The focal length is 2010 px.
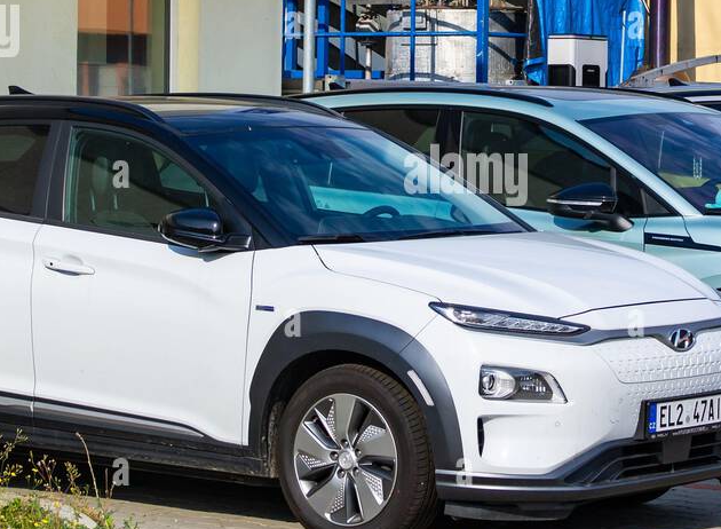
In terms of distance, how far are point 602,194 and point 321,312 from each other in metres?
2.29

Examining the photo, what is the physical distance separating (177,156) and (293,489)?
1450 mm

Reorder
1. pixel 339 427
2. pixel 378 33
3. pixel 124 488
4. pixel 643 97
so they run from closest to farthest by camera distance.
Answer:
1. pixel 339 427
2. pixel 124 488
3. pixel 643 97
4. pixel 378 33

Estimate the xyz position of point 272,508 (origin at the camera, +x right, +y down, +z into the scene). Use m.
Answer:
(-0.37, 1.04, 8.57)

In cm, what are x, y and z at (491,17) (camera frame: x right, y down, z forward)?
(167, -315, 2557)

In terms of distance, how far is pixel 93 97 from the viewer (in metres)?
8.63

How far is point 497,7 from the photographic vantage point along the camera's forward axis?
84.4 ft

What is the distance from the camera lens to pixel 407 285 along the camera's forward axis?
24.5ft

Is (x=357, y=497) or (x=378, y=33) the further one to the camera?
(x=378, y=33)

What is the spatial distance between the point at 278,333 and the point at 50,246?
1210 mm

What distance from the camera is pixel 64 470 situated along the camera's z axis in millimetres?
9044

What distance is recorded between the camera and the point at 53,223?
27.5 ft

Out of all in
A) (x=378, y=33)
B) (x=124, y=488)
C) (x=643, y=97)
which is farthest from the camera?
(x=378, y=33)

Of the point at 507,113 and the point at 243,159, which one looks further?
the point at 507,113

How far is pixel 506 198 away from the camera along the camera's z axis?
10213mm

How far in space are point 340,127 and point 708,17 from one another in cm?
1861

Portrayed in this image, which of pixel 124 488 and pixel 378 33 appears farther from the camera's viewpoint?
pixel 378 33

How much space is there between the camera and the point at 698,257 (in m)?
9.46

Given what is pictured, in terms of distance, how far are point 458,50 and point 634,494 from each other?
1782 cm

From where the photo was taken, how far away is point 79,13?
1303 centimetres

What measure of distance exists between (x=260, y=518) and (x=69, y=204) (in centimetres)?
152

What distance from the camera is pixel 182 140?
819 cm

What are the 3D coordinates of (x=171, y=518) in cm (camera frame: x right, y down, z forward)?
(-78, 105, 837)
